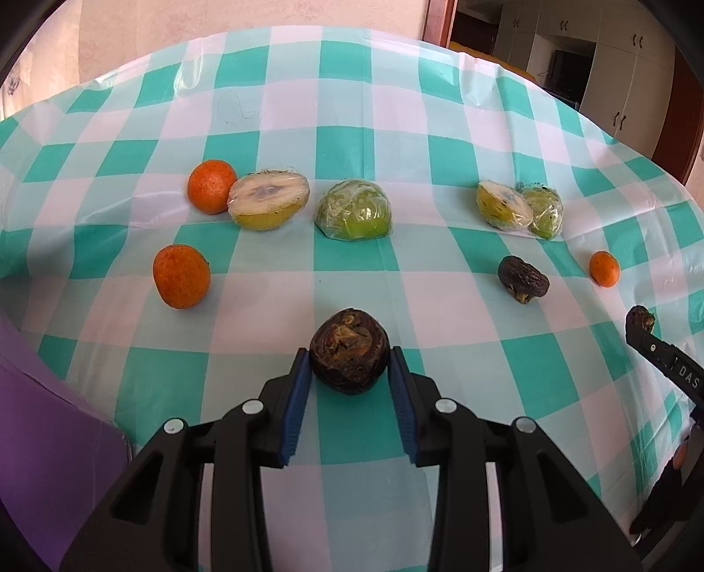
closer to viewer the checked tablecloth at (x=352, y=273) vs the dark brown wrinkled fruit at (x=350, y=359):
the dark brown wrinkled fruit
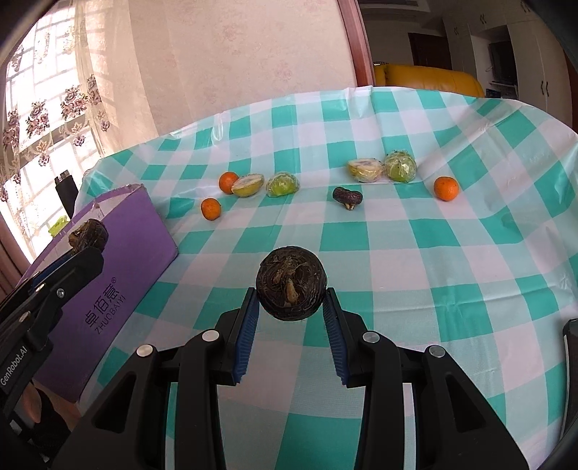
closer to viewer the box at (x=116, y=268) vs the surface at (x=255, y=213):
the box at (x=116, y=268)
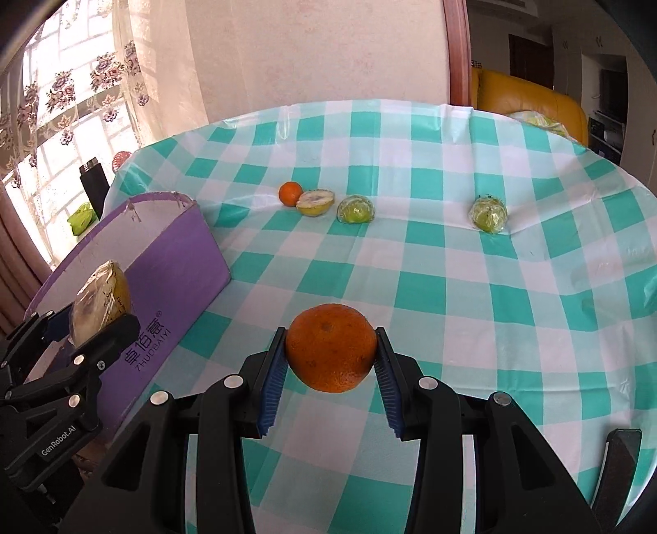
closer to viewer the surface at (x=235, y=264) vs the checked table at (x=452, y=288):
the checked table at (x=452, y=288)
